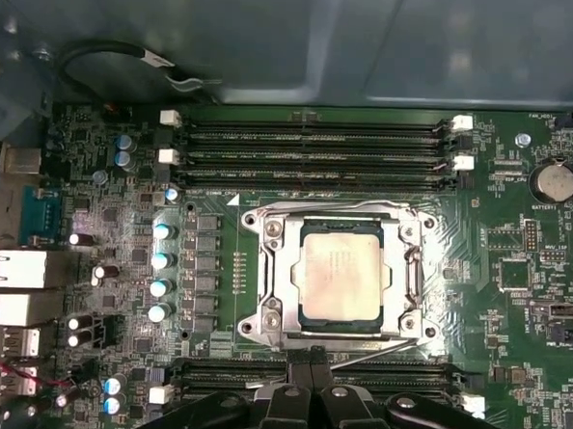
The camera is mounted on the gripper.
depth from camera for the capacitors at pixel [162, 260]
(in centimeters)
19.1 cm
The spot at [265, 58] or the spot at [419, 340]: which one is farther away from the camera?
the spot at [419, 340]
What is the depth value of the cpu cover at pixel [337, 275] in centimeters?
19.1 cm
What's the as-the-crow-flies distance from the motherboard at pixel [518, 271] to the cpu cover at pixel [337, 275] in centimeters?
9.7 cm
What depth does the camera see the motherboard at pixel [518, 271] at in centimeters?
19.9 cm
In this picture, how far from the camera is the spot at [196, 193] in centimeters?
20.3 cm
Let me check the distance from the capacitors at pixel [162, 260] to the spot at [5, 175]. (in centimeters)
8.3 cm
